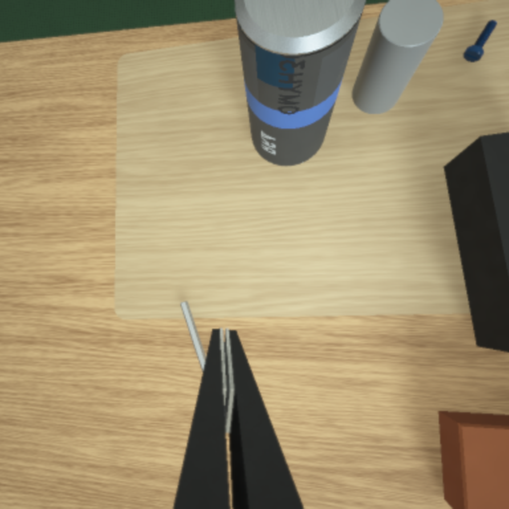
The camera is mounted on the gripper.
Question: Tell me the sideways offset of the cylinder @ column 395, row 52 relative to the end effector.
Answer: 9.6 centimeters to the right

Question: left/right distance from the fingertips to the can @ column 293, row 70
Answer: 3.0 centimeters to the right

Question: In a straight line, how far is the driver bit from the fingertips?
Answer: 12.5 centimeters

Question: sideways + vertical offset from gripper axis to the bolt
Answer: 17.3 centimeters to the right and 13.2 centimeters up

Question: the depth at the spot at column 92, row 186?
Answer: 30.8 centimeters

